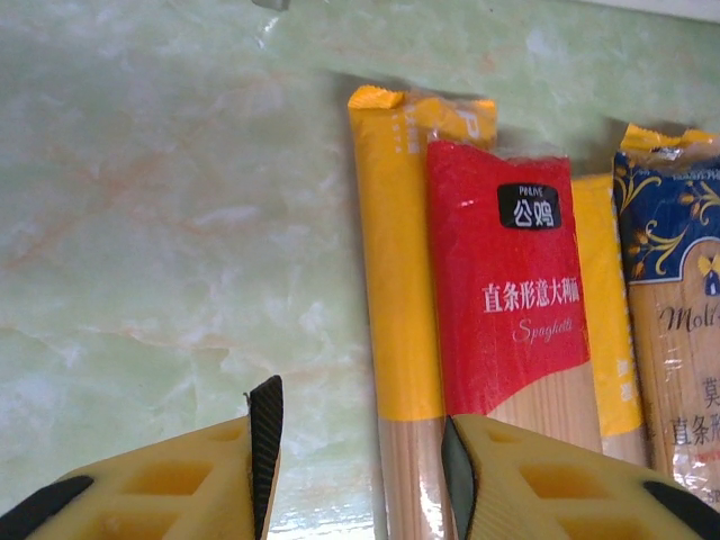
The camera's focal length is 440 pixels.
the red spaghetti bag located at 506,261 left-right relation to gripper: Right
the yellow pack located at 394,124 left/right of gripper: Right
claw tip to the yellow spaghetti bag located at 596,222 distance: 7.7 inches
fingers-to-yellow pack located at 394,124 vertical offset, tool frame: 1.2 inches up
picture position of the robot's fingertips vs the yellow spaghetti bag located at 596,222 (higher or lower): Lower
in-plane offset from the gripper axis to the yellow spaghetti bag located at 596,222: 4.8 inches right / 0.8 inches down
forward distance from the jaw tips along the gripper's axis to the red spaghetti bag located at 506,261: 3.8 inches
